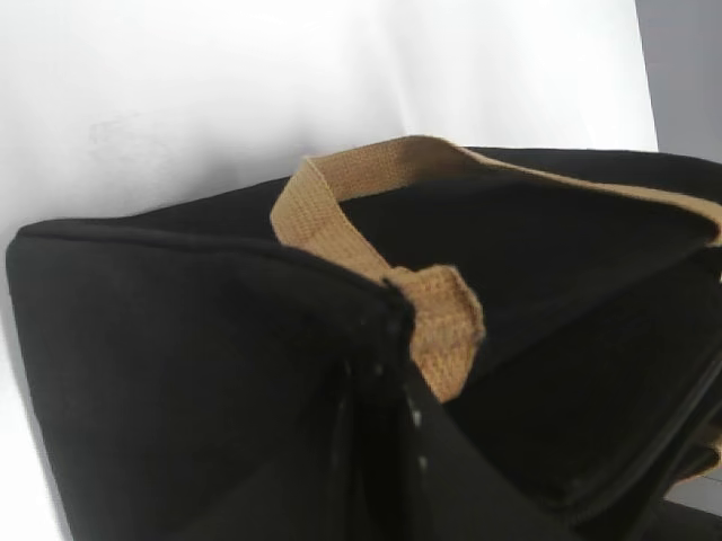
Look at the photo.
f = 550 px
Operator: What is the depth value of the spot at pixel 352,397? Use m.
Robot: About 0.097m.
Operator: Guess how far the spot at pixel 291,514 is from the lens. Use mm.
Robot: About 66mm.
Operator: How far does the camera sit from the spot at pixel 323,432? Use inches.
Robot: About 3.4in.
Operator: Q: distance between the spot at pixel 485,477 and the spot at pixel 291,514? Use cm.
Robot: About 2.7cm.
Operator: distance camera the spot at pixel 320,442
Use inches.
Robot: About 3.3in.
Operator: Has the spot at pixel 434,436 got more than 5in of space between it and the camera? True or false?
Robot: False.
